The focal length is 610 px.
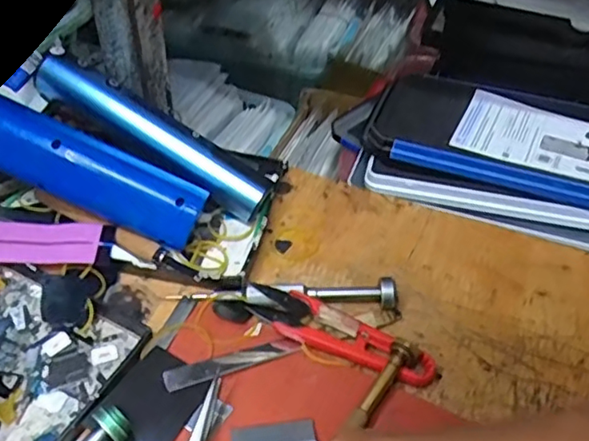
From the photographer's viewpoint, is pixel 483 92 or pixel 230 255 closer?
pixel 230 255

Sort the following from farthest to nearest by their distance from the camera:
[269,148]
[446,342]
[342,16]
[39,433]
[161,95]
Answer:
[342,16], [269,148], [161,95], [446,342], [39,433]

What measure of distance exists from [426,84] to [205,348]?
26.5 cm

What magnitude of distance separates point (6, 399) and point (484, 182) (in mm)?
302

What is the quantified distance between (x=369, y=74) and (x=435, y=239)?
31.1 cm

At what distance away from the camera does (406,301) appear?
13.33 inches

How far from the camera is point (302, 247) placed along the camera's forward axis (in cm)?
36.4

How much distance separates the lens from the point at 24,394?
288mm

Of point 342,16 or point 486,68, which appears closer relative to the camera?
point 486,68

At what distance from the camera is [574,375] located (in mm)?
309

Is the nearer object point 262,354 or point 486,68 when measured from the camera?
point 262,354

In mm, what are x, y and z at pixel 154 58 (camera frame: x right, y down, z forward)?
(-86, -100, 374)

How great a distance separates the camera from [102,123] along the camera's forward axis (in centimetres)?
35.9

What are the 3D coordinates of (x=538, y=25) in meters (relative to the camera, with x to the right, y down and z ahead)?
(0.164, -0.131, 0.408)

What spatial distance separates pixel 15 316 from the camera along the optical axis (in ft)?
1.039

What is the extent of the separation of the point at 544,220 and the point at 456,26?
0.497ft

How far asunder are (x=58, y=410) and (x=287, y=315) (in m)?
0.118

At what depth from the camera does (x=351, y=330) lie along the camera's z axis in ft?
1.018

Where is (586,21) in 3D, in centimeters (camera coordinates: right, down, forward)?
(19.7, -13.4, 40.9)

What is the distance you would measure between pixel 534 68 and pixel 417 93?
0.083 meters

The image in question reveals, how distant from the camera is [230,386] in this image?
0.293m

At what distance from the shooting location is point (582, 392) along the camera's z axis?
302 millimetres

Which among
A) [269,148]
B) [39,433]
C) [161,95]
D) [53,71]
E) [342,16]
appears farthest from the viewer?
[342,16]
